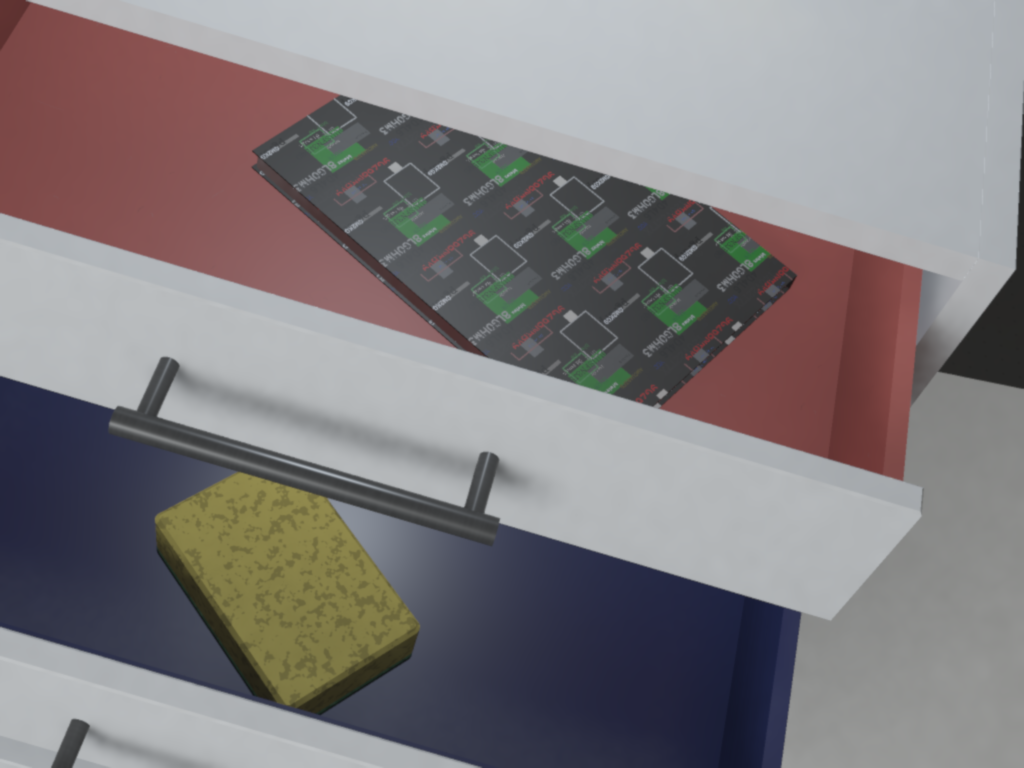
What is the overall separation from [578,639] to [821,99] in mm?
272

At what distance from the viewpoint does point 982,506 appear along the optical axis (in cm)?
121.6

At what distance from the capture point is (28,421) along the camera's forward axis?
711 millimetres

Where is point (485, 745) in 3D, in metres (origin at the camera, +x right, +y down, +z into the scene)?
(-0.012, 0.162, 0.664)

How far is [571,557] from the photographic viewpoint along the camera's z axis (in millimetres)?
723

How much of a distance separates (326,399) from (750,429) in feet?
0.64

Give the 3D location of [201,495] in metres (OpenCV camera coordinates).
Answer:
(-0.140, 0.050, 0.668)

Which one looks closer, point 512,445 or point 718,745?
point 512,445

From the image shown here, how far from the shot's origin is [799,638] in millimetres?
1120

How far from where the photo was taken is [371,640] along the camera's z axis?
645 millimetres

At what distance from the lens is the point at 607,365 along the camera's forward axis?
2.085 ft

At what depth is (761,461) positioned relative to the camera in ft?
1.73

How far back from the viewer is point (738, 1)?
2.070 ft

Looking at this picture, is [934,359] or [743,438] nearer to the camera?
[743,438]

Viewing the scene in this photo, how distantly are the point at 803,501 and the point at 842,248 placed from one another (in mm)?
213

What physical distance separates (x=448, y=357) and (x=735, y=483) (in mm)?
114

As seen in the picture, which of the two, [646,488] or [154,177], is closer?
[646,488]
